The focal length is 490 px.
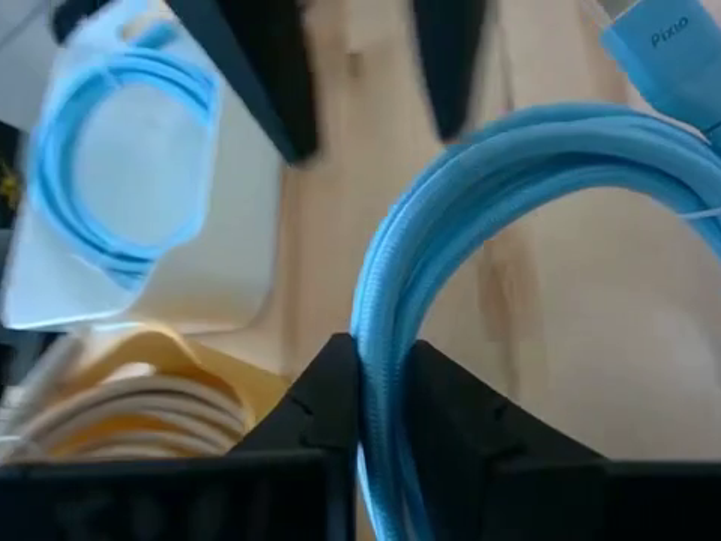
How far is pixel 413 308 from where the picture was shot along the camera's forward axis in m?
0.10

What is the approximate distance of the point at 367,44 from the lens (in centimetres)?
27.8

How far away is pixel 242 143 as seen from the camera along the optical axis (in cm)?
26.3

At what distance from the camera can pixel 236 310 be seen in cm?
25.4

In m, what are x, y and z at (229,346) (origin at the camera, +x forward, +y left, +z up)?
(0.278, 0.076, -0.044)

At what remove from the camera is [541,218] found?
200 millimetres

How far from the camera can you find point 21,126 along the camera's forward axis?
2.73 m

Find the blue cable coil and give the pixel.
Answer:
(565, 239)

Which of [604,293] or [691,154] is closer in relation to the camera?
[691,154]

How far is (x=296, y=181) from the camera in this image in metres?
0.28

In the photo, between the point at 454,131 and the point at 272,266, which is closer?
the point at 454,131

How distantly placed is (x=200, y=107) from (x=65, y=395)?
0.520 feet

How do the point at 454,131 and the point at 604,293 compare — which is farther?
the point at 604,293

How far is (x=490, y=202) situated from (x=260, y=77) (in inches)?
2.15

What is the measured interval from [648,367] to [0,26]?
4493mm

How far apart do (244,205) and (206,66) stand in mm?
79

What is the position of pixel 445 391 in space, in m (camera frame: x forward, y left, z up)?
(0.079, -0.014, -0.020)

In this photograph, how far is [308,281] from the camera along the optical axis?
0.26 m
